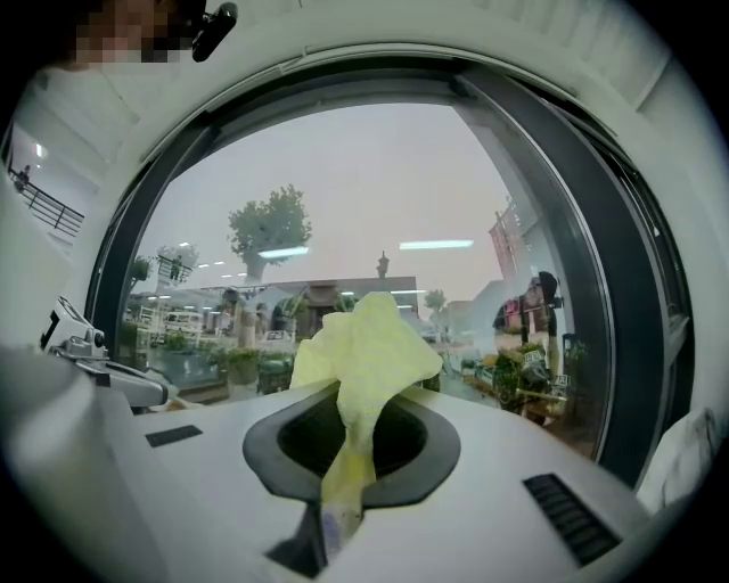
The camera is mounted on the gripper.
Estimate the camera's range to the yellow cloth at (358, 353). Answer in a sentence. The scene depth at the yellow cloth at (358, 353) is 78 millimetres.
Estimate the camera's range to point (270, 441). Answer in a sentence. The scene depth at point (270, 441) is 47 millimetres.
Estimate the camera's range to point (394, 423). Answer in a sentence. The scene depth at point (394, 423) is 70 millimetres.
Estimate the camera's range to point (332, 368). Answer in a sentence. The scene depth at point (332, 368) is 86 millimetres.
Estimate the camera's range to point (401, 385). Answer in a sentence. The scene depth at point (401, 385) is 74 millimetres.
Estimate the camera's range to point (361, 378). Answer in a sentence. The scene depth at point (361, 378) is 75 millimetres.
